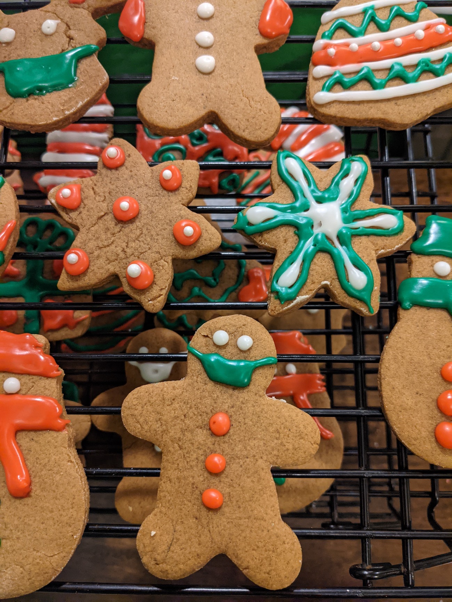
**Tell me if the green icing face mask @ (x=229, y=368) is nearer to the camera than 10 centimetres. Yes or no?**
No

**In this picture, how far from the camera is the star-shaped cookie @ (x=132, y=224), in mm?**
Somewhere near 192 millimetres.

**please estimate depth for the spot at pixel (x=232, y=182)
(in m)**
Estimated at 0.259 metres.

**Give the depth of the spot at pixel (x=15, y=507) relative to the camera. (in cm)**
About 17.3 centimetres.

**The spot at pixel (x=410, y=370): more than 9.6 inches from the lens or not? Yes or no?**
No

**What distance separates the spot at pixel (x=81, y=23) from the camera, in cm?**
The spot at pixel (x=81, y=23) sits about 20.7 centimetres away.

